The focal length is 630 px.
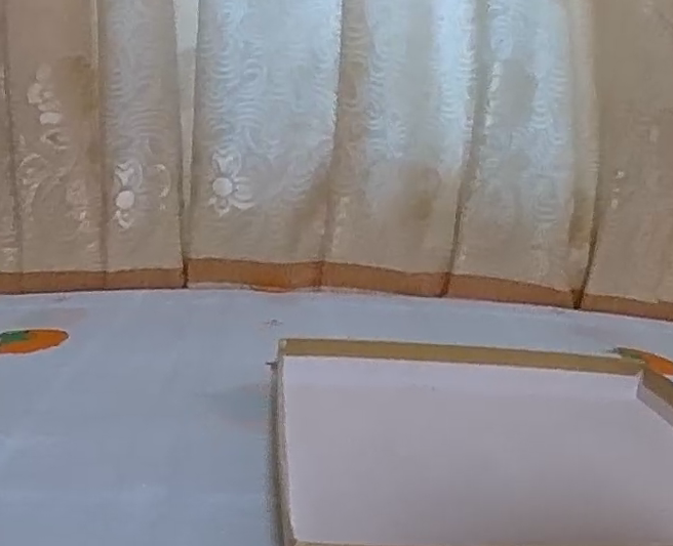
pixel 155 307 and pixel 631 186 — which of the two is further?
pixel 631 186

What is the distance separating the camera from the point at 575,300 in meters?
0.809

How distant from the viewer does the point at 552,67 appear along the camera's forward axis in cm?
72.1

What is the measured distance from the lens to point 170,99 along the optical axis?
68.3 cm

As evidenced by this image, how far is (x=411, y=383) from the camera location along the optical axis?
451 millimetres

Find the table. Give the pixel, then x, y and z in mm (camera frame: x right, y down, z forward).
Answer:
[82, 492], at (-121, 104, 270)

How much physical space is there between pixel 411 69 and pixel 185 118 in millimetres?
267

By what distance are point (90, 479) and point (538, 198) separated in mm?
639

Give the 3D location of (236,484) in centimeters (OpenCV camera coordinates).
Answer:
(-4.8, 10.3, 29.2)

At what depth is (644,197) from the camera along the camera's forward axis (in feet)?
2.505

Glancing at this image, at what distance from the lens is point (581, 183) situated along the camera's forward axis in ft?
2.534

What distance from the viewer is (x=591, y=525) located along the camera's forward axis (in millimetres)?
282

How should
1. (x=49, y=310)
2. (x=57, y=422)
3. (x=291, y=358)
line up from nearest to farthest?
(x=57, y=422) < (x=291, y=358) < (x=49, y=310)

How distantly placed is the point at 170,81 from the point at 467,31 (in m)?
0.350

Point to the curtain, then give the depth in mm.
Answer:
(184,59), 687 mm

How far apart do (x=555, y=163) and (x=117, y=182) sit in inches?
20.67

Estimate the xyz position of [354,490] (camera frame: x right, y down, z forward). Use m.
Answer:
(0.011, 0.106, 0.298)

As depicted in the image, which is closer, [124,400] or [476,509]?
[476,509]

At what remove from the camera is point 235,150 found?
2.316 ft

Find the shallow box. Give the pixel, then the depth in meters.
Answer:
[521, 471], 0.332 meters
